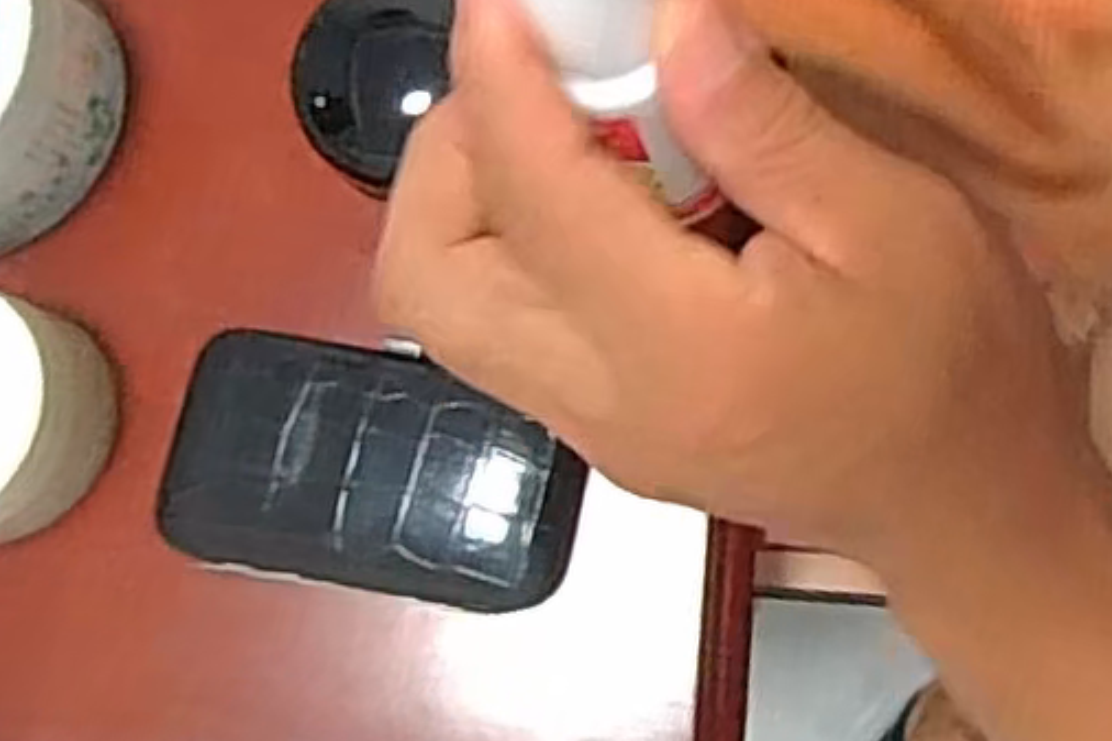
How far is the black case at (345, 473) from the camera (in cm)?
35.9
